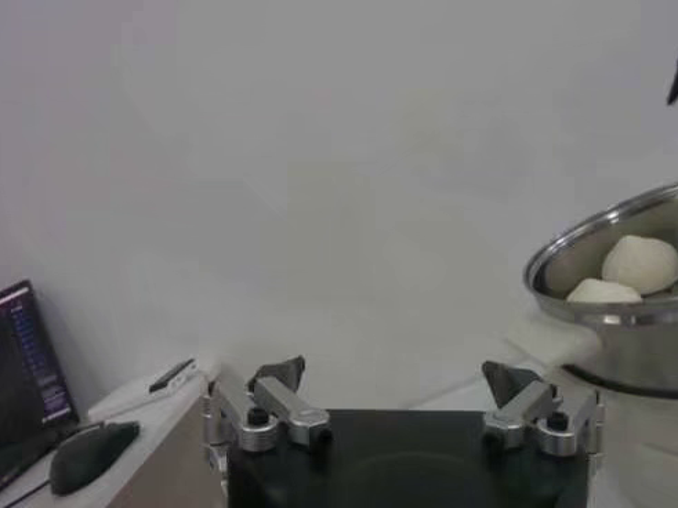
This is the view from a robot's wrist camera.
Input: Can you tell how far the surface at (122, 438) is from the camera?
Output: 554 millimeters.
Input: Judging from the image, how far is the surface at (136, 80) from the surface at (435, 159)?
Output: 464 millimeters.
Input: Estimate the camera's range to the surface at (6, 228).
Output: 777 millimeters.
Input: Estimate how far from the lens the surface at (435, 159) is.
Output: 665 millimeters.
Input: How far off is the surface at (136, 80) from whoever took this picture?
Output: 706 millimeters.
